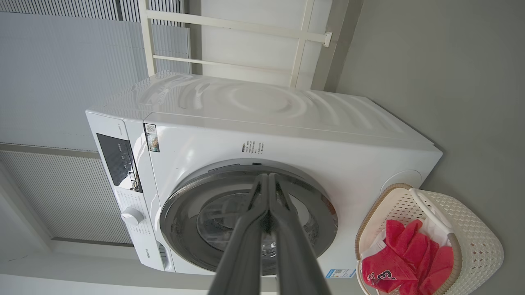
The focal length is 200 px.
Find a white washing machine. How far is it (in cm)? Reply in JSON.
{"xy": [194, 132], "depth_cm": 41.7}
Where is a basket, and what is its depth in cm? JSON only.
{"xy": [405, 203], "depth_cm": 47.6}
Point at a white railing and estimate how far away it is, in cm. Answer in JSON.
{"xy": [301, 35], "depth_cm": 101.8}
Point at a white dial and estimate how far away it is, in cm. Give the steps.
Position in the image: (132, 216)
Edges: (125, 209), (139, 223)
Span in pixels = √((139 − 125)² + (223 − 209)²) = 20 px
Real span ≈ 5.5 cm
Depth = focal length × real span / span in pixels = 200 × 5.5 / 20 = 55.0 cm
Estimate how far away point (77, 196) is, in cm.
161.5
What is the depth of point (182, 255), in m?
0.57
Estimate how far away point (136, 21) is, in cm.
103.3
